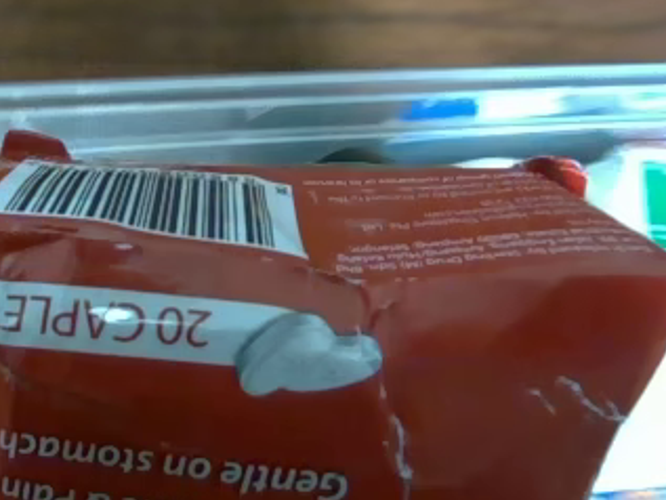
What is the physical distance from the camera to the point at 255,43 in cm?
22.2

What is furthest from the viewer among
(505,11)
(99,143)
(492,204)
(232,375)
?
(505,11)

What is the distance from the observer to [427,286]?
0.193 feet

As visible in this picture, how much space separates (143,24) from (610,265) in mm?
182

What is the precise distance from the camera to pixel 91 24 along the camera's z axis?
0.205m

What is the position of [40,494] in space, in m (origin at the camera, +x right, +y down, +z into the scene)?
(-0.026, 0.022, 0.055)

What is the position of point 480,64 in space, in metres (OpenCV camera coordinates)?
(0.048, -0.062, 0.248)

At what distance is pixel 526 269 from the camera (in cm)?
6.2

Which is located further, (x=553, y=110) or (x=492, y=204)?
(x=553, y=110)

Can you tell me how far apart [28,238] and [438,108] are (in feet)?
0.658

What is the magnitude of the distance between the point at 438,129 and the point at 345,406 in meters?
0.192

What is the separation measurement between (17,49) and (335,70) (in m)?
0.100

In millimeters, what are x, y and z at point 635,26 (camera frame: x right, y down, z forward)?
(105, -78, 268)

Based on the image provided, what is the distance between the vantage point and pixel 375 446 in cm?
5.8

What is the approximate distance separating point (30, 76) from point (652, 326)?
18.9 cm

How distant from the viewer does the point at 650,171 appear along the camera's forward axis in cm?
20.1

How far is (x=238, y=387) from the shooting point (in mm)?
55

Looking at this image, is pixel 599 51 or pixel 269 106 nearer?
pixel 269 106

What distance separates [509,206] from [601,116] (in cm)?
20.1

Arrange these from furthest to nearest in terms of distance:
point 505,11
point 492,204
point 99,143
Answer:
1. point 505,11
2. point 99,143
3. point 492,204

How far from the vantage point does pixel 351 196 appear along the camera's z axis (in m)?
0.073

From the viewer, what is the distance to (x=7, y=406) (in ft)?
0.176
